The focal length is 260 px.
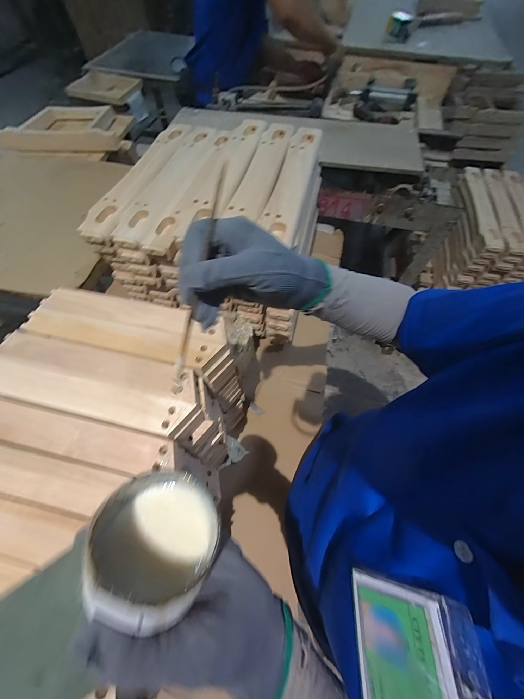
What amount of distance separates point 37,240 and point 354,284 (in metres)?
1.023

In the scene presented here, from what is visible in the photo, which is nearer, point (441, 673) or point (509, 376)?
point (441, 673)

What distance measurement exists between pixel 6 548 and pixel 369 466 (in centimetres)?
36.2

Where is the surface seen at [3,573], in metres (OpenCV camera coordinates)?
(-0.242, 0.209, 0.248)

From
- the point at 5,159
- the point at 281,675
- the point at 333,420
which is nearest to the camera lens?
the point at 281,675

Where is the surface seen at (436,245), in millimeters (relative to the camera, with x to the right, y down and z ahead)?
(690, -411, 1048)

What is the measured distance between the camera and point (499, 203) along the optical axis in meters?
1.107

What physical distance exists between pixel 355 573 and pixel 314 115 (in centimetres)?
138.1

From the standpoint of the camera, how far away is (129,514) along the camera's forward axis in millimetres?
194

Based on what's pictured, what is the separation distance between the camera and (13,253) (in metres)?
0.815

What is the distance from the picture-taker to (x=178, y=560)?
0.184 m

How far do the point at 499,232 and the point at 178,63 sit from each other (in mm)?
1919

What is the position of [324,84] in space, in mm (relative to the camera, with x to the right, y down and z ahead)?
(287, -1209, 1205)

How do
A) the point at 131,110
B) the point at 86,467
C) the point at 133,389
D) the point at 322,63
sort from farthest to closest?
the point at 131,110 > the point at 322,63 > the point at 133,389 > the point at 86,467

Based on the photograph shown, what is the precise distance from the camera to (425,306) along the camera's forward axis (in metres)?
0.320

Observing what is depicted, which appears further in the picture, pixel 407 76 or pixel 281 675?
pixel 407 76

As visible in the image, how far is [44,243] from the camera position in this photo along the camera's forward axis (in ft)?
2.714

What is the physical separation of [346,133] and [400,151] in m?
0.216

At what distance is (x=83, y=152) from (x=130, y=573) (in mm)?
1627

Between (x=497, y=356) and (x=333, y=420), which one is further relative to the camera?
(x=333, y=420)

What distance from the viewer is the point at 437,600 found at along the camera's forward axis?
0.165 metres

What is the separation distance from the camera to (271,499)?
566 mm

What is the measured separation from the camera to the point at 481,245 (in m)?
1.021
